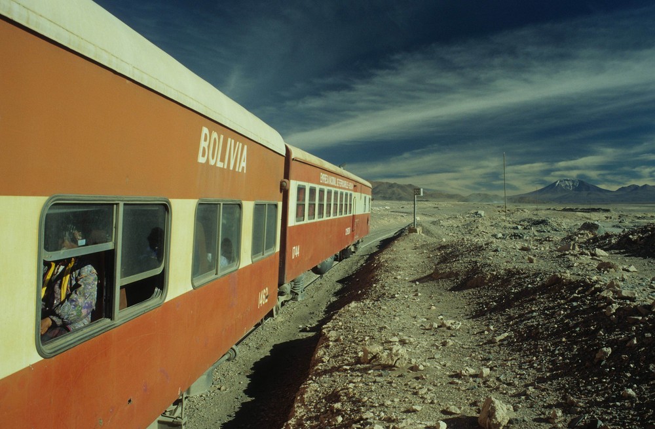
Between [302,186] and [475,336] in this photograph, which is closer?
[475,336]

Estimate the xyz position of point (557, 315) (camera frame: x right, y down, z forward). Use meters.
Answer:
(3.46, 1.51, 6.29)

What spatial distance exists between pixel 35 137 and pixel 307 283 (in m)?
11.3

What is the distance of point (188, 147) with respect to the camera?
3.55 meters

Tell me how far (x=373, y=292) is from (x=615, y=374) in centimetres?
636

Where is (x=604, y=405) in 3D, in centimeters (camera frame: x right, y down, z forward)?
(260, 180, 393)

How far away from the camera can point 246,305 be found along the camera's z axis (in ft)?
17.5

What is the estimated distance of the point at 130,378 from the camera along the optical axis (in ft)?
9.34

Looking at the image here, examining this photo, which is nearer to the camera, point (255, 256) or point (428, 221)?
point (255, 256)

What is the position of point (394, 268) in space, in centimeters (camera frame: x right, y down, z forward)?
(211, 170, 1314)

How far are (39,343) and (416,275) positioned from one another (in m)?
11.2

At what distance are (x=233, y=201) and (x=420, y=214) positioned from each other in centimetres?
5814

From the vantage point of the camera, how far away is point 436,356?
5.71 m

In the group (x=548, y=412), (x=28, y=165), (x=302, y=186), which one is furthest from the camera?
(x=302, y=186)

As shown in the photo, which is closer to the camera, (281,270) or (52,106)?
(52,106)

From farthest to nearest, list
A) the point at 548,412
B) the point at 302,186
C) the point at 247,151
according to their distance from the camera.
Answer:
the point at 302,186
the point at 247,151
the point at 548,412

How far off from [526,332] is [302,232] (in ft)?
15.0

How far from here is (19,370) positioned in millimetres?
1956

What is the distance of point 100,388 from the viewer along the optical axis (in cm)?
254

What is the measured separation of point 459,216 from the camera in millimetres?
48906

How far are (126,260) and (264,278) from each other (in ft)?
11.5

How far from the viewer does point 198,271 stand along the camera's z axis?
3.91m

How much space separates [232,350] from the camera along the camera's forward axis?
18.0 ft
